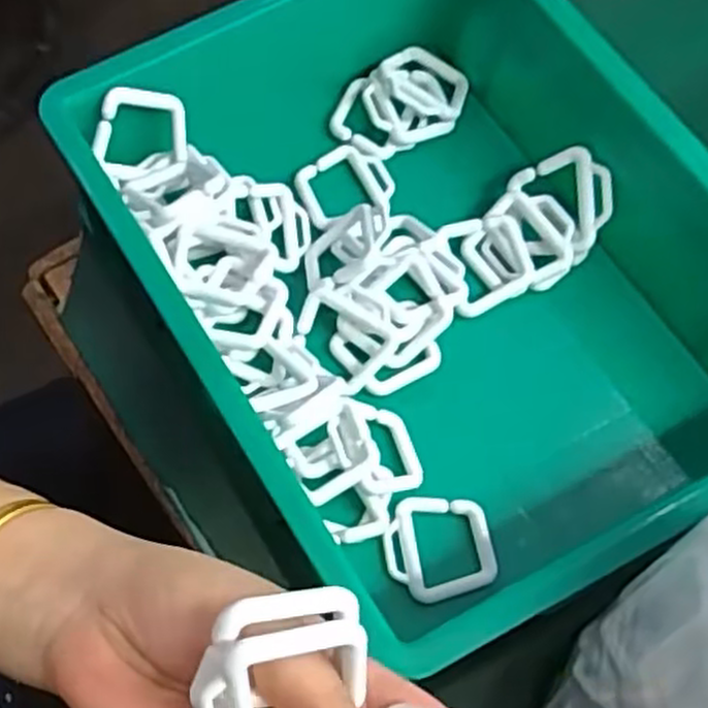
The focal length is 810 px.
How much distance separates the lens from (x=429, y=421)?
17.94 inches

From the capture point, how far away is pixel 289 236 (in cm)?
49.6

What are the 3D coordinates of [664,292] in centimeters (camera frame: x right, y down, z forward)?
(16.1, -2.6, 49.3)

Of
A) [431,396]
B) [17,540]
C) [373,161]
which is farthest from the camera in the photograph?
[373,161]

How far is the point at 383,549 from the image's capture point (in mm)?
404

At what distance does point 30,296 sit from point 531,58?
321 mm

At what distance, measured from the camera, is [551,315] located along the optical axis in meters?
0.491

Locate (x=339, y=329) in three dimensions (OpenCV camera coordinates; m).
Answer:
(-0.011, -0.010, 0.461)

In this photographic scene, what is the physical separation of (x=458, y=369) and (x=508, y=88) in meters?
0.189

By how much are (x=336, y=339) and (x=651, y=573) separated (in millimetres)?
202

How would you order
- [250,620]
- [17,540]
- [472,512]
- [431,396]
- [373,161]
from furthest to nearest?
[373,161], [431,396], [472,512], [17,540], [250,620]

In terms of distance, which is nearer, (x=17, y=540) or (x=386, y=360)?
(x=17, y=540)

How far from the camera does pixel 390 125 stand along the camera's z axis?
534 millimetres

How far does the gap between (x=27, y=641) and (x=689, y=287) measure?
38.4 centimetres

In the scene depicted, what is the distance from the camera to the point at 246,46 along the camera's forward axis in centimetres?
48.1

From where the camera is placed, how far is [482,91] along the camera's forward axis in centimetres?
56.4

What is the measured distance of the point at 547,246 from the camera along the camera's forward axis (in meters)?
0.499

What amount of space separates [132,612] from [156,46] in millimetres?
322

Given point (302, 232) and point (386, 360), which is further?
point (302, 232)

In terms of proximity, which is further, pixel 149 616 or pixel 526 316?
pixel 526 316

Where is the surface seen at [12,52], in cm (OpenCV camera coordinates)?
(-66.6, -57.0, 162.0)

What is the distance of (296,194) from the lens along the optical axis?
0.505m

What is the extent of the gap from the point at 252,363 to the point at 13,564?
8.28 inches
